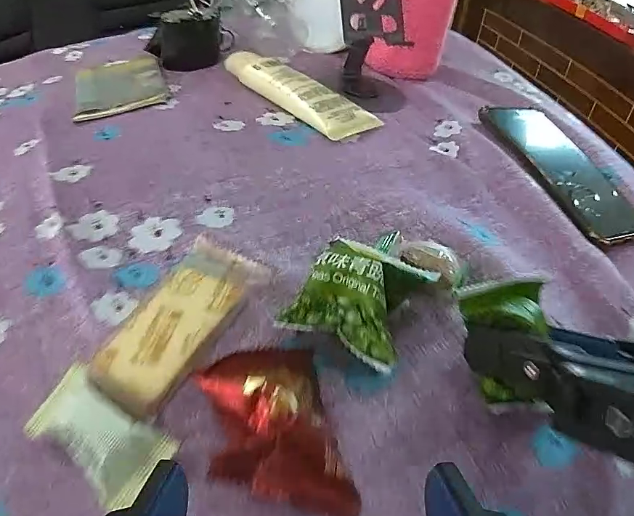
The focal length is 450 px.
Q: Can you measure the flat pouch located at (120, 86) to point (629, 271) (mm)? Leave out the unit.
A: 425
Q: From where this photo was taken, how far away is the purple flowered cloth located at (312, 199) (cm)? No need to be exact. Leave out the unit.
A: 26
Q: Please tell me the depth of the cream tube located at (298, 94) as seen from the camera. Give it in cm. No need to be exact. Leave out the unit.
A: 32
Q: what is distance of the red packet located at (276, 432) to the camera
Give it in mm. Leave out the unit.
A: 128
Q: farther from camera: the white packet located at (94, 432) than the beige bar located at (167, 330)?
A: No.
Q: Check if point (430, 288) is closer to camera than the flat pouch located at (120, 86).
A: Yes.
